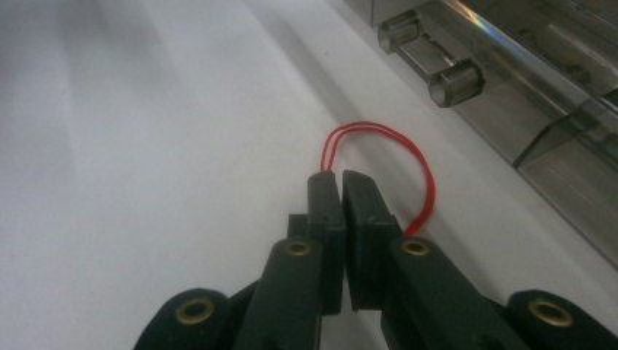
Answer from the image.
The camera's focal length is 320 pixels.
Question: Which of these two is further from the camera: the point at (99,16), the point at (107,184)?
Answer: The point at (99,16) lies farther out.

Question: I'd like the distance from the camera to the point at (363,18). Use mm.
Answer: It's 182 millimetres away.

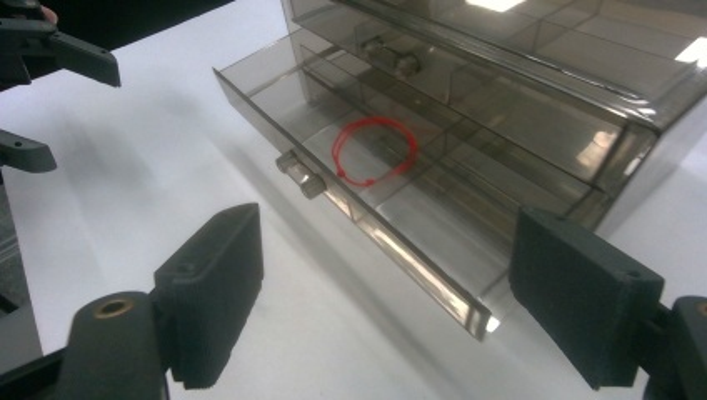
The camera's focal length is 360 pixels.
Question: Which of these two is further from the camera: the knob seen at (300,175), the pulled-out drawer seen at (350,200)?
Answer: The knob lies farther out.

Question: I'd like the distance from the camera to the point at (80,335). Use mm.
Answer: It's 55 millimetres away.

